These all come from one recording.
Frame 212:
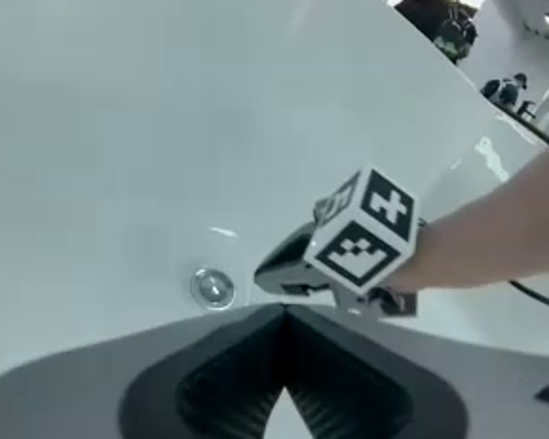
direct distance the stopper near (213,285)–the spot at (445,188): 641 millimeters
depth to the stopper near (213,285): 452 millimeters
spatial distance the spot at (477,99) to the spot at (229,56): 628 millimeters
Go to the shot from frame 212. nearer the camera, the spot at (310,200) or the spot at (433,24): The spot at (310,200)
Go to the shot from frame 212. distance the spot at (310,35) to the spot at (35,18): 344 millimeters
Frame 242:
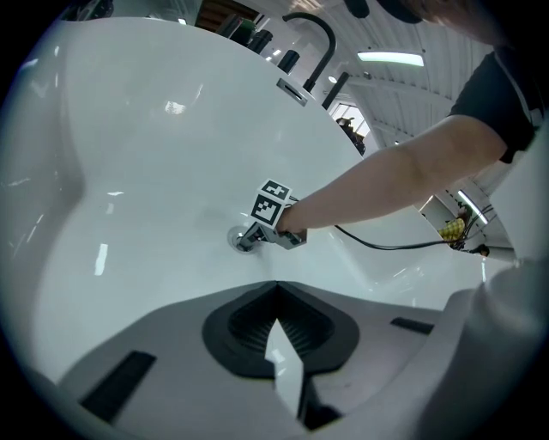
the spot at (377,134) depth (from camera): 3462 millimeters
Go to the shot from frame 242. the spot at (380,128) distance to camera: 2945 millimeters
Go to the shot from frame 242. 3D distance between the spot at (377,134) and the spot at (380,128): 624 millimeters
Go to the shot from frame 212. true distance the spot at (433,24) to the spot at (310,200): 1349 millimeters
